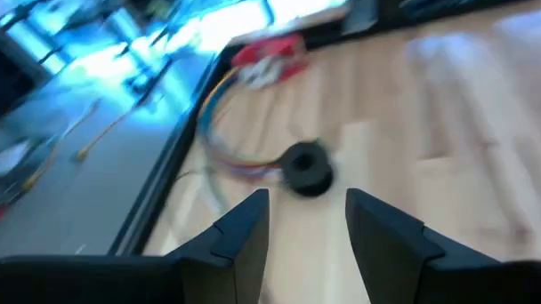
The distance from the camera to pixel (2, 251) comes out to 194 cm.
The photo places pixel (394, 125) at a depth of 39 cm.
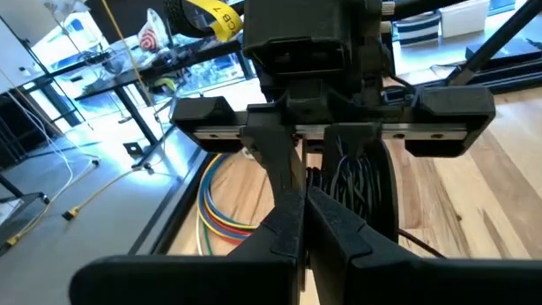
The distance from the camera to pixel (422, 57) comes out to 250 cm.
The photo places pixel (27, 37) at a depth of 347 cm.
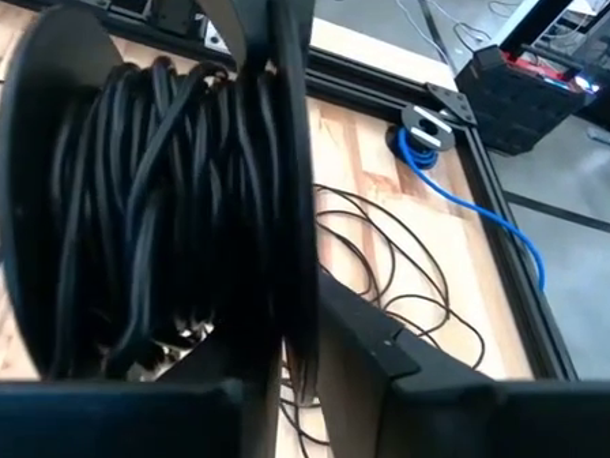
The distance from the camera to pixel (432, 181) comes out to 48 cm.
The photo places pixel (592, 171) at a depth of 252 cm.
